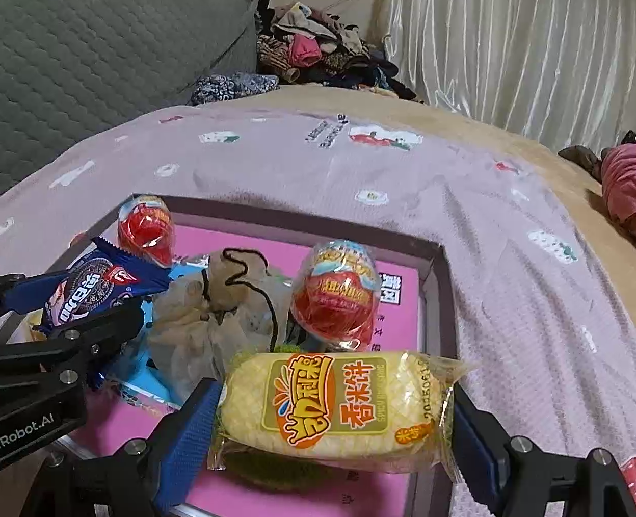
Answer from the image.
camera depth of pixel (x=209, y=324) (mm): 144
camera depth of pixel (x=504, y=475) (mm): 53
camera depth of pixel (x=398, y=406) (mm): 88
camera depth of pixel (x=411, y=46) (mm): 1790
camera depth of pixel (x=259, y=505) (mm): 110
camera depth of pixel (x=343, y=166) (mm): 403
